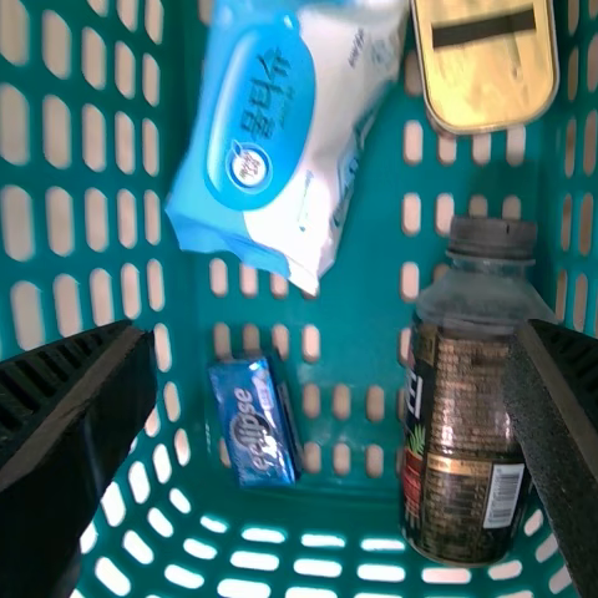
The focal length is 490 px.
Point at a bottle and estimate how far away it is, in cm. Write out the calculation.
Position in the image: (461, 424)
Edge pixels: (450, 564), (497, 219)
Span in pixels = √((497 − 450)² + (564 − 219)²) = 348 px
Real span ≈ 16.1 cm
Depth = focal length × real span ÷ span in pixels = 490 × 16.1 ÷ 348 = 22.7 cm
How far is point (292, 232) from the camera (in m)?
0.22
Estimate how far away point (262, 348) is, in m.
0.28
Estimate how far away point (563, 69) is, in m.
0.23
